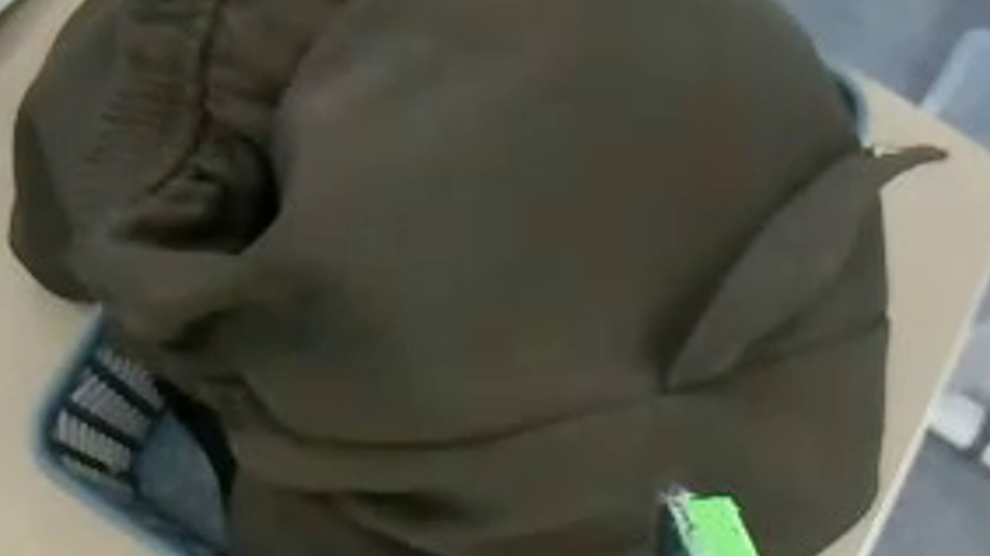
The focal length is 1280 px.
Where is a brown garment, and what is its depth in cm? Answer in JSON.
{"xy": [442, 162], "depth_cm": 35.5}
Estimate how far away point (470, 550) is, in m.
0.408
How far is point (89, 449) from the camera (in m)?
0.508
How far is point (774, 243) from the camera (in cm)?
38.1
